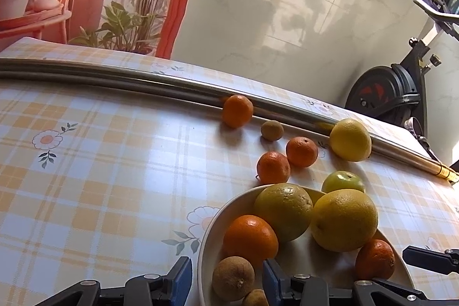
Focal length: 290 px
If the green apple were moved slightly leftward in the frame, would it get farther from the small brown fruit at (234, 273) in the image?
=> No
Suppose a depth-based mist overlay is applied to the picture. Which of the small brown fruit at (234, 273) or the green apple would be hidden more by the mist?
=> The green apple
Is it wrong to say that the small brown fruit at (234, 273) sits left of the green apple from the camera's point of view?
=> No
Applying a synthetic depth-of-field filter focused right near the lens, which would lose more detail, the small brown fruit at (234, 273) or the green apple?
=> The green apple
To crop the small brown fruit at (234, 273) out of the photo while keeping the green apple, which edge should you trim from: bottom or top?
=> Bottom
